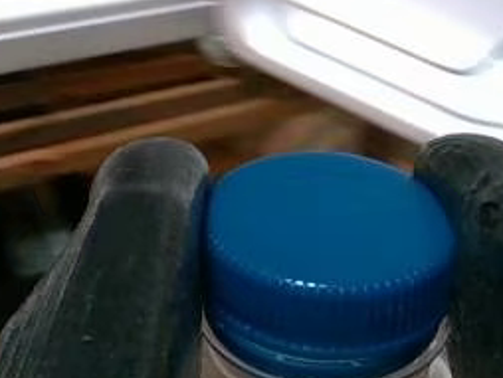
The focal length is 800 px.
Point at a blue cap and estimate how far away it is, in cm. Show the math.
Pixel: (329, 266)
Edges: (206, 270), (452, 270)
Apparent span = 452 - 206 = 246 px
Actual span: about 2.5 cm
Depth = focal length * actual span / apparent span = 800 * 2.5 / 246 = 8.1 cm
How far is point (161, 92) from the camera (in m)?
0.46
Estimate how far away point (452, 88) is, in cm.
33.8
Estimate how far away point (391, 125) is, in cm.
33.7
